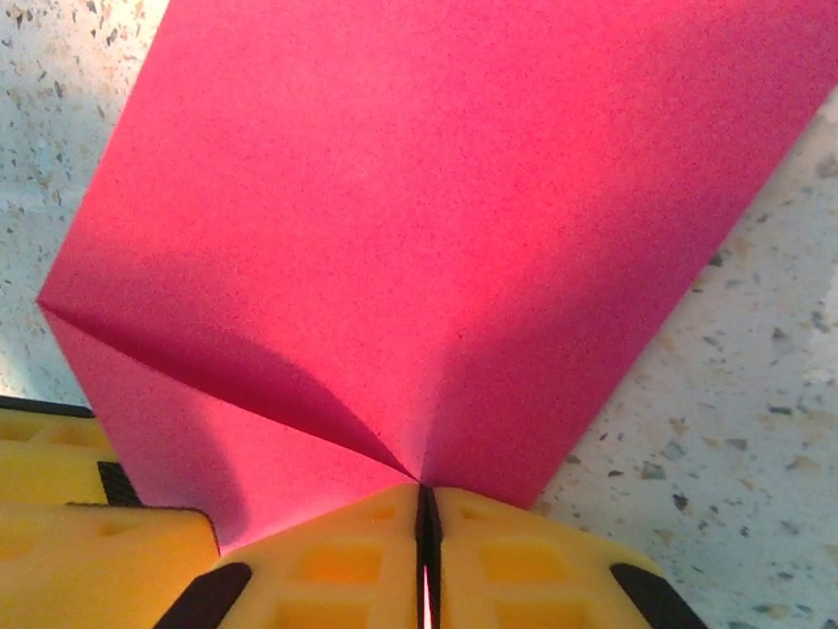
Q: Side offset from my fingertips to the sheet near column 458, row 223?
A: right by 0.2 inches
Q: How far forward is the sheet near column 458, row 223, measured from the fingertips along where the gripper points?
A: approx. 0.4 inches
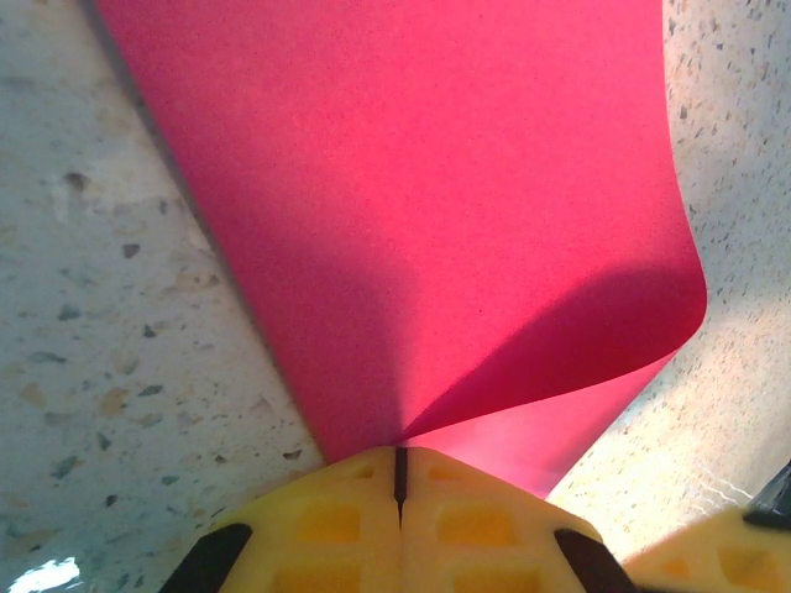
Q: Side offset from my fingertips to the paper near column 419, row 185?
A: right by 0.1 inches
Q: How far forward is the paper near column 419, row 185, measured from the fingertips along where the gripper points?
A: approx. 0.3 inches
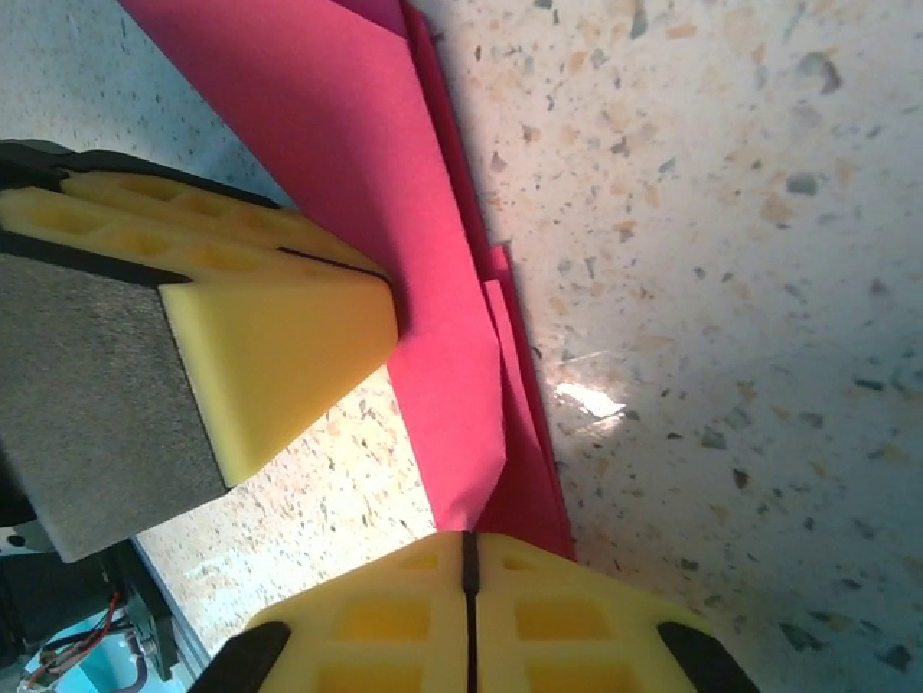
Q: Side offset from my fingertips to the narrow layered strip near column 390, row 217?
A: left by 0.6 inches
Q: How far forward is the narrow layered strip near column 390, row 217, measured from the fingertips along where the gripper points?
A: approx. 1.3 inches
